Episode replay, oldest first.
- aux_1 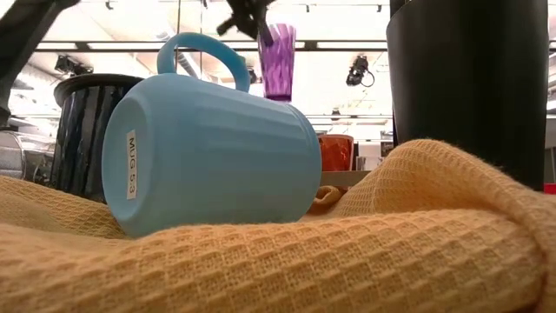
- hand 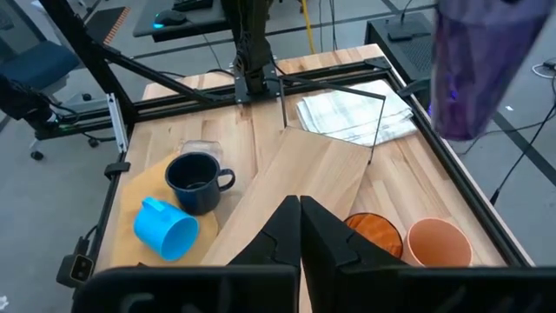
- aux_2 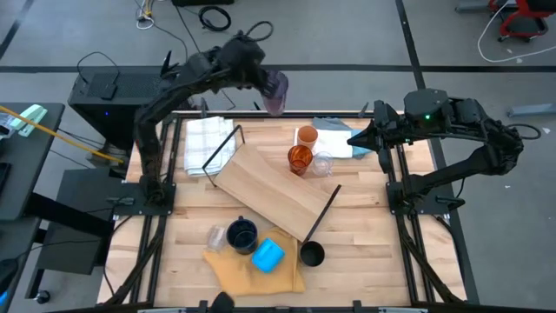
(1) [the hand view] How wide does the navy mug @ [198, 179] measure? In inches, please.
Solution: 3.7 in
